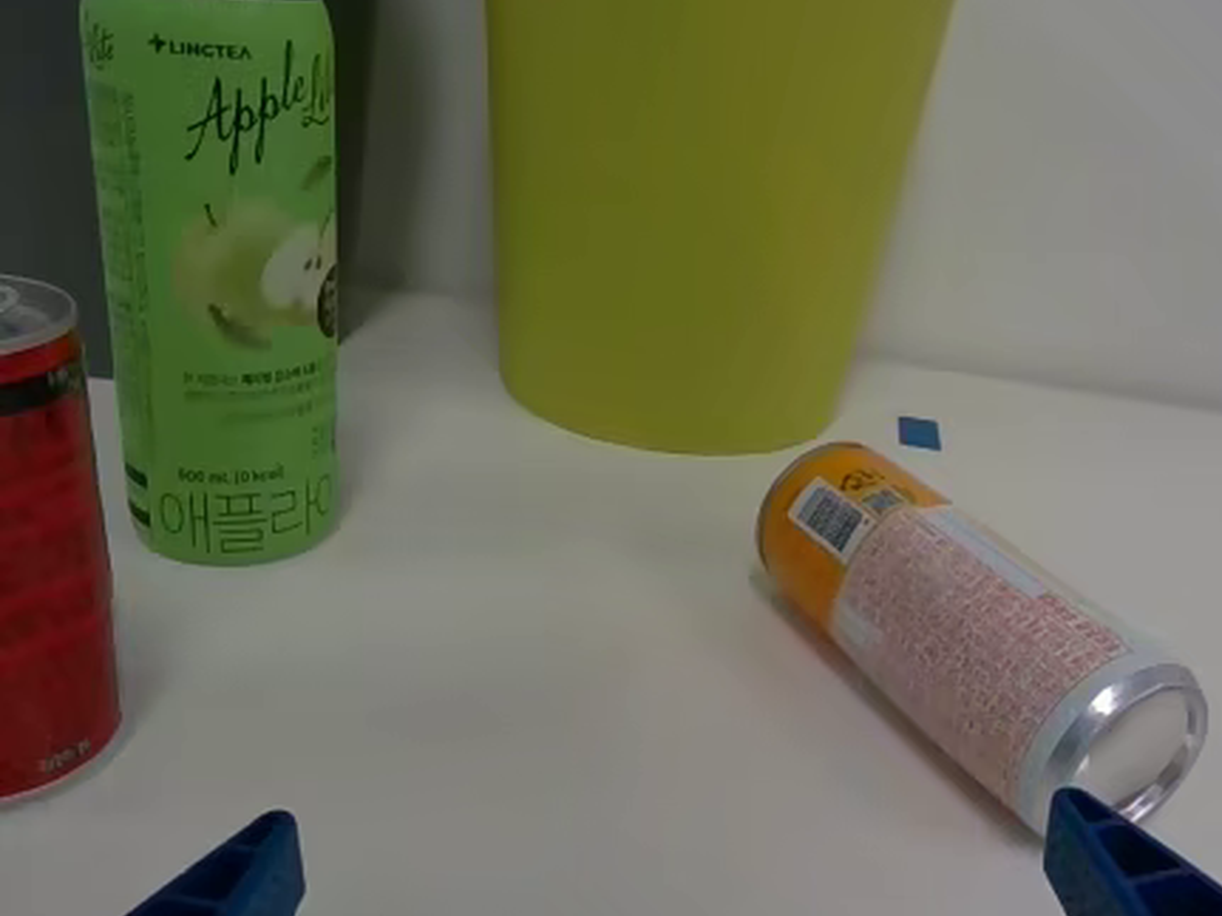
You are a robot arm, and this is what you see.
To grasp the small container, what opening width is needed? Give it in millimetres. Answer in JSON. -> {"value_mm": 53}
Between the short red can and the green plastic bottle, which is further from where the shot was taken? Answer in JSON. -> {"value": "green plastic bottle"}
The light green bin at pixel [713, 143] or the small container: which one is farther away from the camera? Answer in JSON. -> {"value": "light green bin"}
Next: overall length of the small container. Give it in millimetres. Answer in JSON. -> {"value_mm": 138}
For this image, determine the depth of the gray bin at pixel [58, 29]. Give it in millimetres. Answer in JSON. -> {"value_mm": 389}
